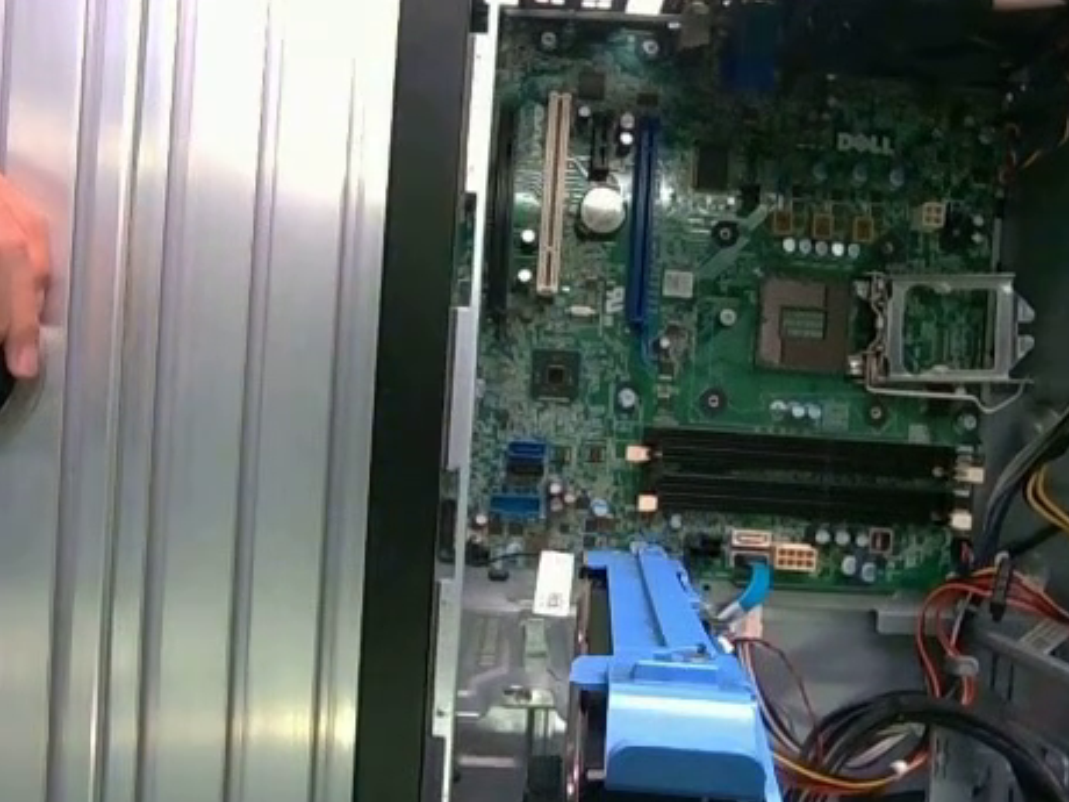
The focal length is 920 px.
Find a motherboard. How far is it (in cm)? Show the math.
Pixel: (740, 331)
Edges: (715, 576), (755, 90)
Apparent size = √((755 − 715)² + (576 − 90)²) = 488 px
Real size ≈ 22.0 cm
Depth = focal length × real size ÷ apparent size = 920 × 22.0 ÷ 488 = 41.5 cm
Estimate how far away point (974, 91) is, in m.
0.418
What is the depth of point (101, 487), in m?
0.414
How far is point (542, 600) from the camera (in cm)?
35.7
